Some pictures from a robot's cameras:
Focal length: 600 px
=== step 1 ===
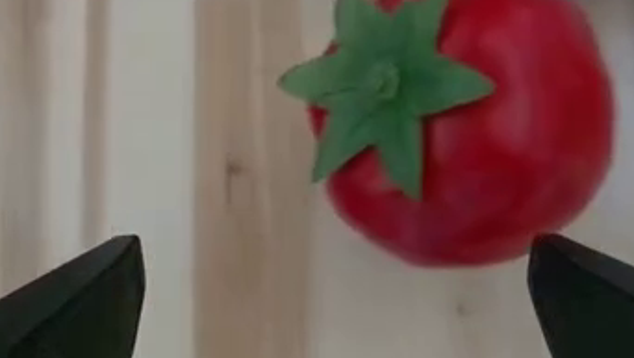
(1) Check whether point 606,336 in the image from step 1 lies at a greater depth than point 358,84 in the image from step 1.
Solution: no
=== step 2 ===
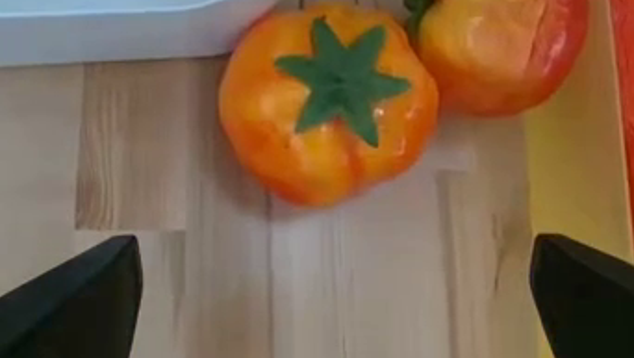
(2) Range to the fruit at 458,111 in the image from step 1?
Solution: 113 millimetres
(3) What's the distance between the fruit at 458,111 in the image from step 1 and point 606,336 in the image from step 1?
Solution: 46 millimetres
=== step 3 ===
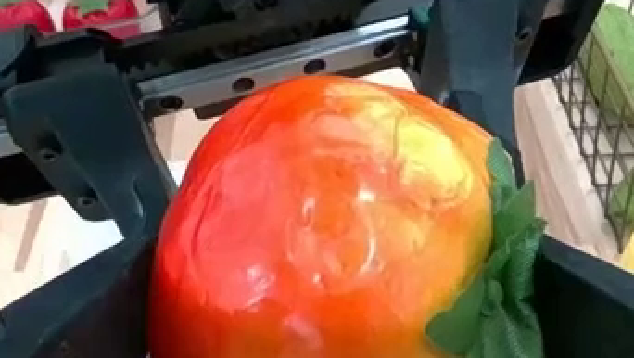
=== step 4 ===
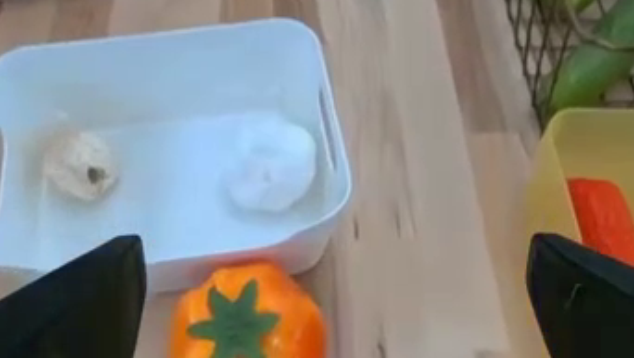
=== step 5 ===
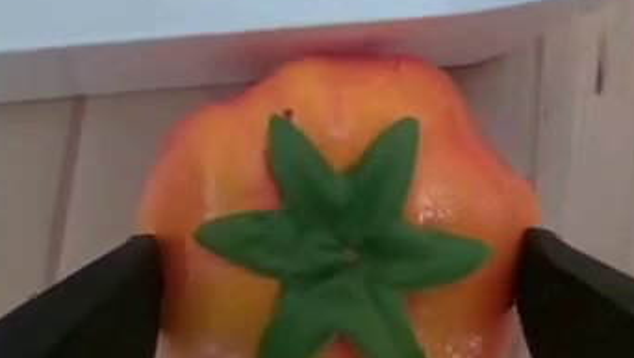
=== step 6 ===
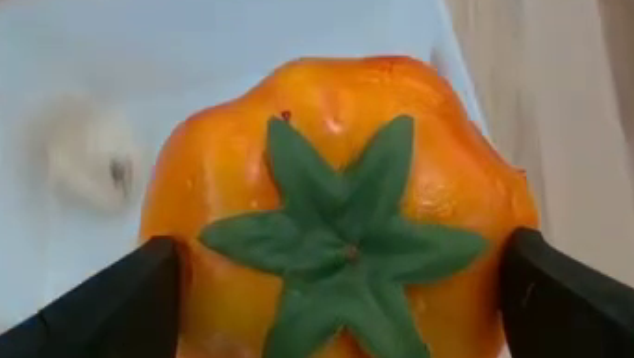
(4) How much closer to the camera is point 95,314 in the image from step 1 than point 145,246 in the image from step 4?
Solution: 283 millimetres
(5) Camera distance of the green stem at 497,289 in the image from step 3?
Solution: 90 millimetres
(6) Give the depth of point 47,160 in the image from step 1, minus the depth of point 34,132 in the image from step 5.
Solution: 72 millimetres
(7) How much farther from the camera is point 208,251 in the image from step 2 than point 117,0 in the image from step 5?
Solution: 106 millimetres
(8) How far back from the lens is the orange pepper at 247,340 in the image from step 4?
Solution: 284 millimetres
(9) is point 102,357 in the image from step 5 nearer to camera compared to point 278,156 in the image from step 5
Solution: yes
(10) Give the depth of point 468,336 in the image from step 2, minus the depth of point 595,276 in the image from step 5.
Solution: 179 millimetres
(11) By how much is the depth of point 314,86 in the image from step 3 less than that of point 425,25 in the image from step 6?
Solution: 158 millimetres
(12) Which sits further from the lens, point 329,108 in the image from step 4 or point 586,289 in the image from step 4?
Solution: point 329,108 in the image from step 4
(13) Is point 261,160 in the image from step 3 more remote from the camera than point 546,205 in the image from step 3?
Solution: no
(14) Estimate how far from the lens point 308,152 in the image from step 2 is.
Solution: 217 millimetres
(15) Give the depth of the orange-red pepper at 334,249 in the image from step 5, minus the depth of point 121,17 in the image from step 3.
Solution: -387 millimetres
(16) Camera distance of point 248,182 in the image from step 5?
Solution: 100 millimetres
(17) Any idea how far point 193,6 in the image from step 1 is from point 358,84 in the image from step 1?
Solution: 99 millimetres
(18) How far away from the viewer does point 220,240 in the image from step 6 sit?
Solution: 101 millimetres
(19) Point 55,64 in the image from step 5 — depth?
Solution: 100 millimetres
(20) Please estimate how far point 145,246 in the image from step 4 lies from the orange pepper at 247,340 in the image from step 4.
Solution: 116 millimetres
